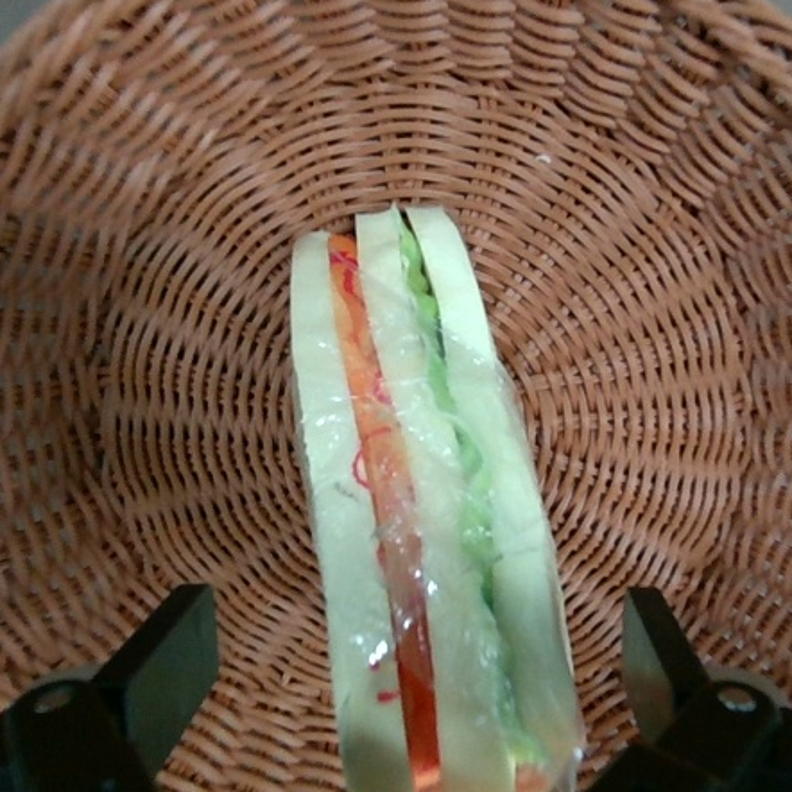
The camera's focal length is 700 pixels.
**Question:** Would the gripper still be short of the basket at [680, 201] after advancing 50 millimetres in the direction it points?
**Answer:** yes

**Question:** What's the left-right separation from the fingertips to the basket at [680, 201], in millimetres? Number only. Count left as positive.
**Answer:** -77

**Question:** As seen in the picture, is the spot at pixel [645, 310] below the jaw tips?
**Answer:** no

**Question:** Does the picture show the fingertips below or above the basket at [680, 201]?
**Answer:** below

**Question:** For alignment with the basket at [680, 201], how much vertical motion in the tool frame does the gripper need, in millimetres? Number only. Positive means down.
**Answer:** -97

